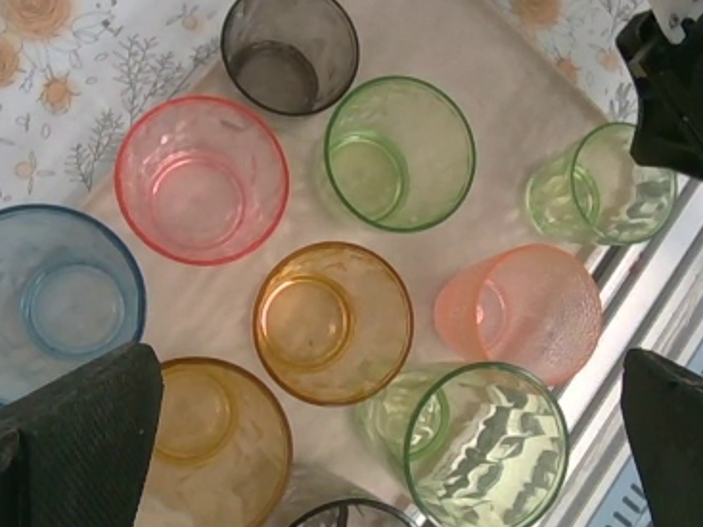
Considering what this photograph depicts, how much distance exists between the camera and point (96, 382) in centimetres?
12.1

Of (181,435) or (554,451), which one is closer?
(554,451)

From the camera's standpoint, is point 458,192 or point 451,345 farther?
point 451,345

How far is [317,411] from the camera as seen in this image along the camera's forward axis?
1.533ft

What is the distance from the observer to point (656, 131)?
1.310ft

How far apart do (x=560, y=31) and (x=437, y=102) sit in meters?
0.176

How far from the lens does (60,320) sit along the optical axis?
0.434 meters

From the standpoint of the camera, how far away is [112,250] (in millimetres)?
328

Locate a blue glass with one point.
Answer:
[33, 303]

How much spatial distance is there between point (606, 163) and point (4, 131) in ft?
1.222

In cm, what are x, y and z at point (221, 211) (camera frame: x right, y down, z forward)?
(-7.8, -3.1, 45.7)

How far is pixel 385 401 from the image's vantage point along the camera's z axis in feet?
1.273

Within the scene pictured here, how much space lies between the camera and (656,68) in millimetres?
347

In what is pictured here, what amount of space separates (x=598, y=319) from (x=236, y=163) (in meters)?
0.224

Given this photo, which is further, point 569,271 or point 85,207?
point 85,207

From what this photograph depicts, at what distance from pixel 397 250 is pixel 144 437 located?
1.161 ft

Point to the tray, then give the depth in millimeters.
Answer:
(514, 66), 512 millimeters

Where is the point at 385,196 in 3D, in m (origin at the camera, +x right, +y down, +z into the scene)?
(0.022, -0.042, 0.473)

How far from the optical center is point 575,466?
511mm
